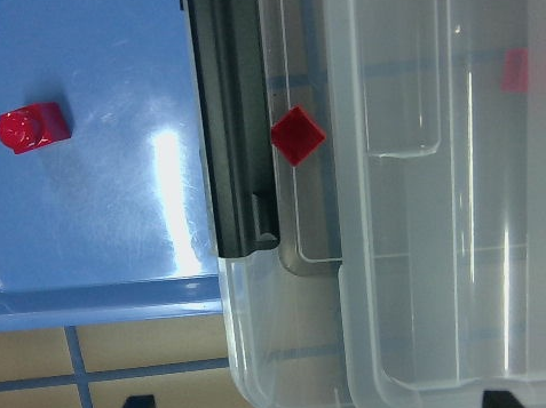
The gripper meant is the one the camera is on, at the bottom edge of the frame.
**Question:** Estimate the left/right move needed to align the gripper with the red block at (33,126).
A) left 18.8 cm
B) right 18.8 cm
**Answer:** A)

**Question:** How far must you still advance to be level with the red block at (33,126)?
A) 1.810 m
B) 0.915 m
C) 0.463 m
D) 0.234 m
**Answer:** D)

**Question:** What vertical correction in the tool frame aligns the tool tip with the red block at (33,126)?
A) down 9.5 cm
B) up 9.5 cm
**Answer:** B)

